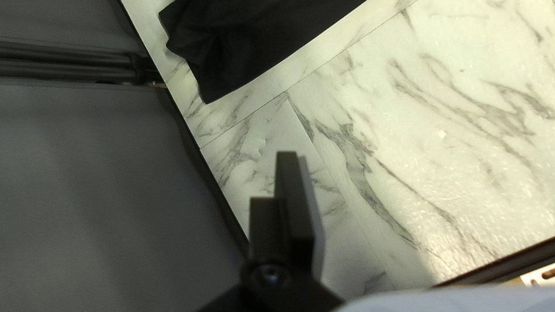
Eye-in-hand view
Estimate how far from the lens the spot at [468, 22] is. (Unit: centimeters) 62 cm
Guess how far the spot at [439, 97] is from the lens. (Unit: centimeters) 64 cm
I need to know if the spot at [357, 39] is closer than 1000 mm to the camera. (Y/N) Y
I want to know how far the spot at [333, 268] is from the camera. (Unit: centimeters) 71 cm
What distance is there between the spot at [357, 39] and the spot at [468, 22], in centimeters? 13 cm
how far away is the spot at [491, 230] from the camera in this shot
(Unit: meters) 0.63 m
